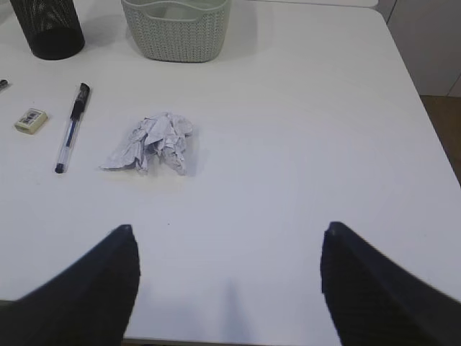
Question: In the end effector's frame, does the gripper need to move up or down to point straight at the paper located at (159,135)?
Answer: down

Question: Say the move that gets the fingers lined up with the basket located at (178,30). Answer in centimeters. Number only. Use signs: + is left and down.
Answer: [6.1, -3.2]

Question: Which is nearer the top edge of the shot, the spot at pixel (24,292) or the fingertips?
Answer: the fingertips

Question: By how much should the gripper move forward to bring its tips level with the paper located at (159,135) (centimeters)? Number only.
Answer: 27.1

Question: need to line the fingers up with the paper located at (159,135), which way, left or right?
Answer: left

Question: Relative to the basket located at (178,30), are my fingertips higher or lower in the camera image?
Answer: lower

